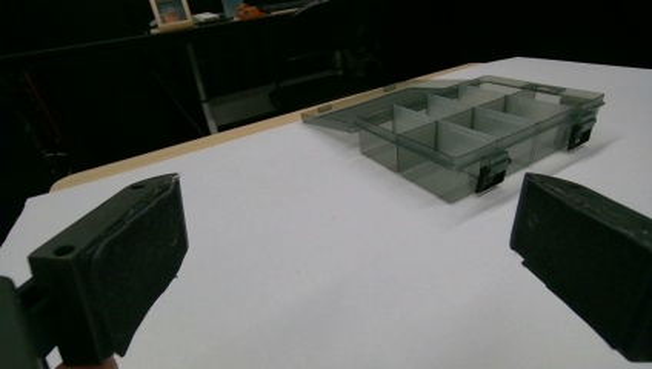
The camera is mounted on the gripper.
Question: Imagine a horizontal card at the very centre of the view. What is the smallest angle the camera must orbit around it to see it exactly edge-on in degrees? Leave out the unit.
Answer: 31

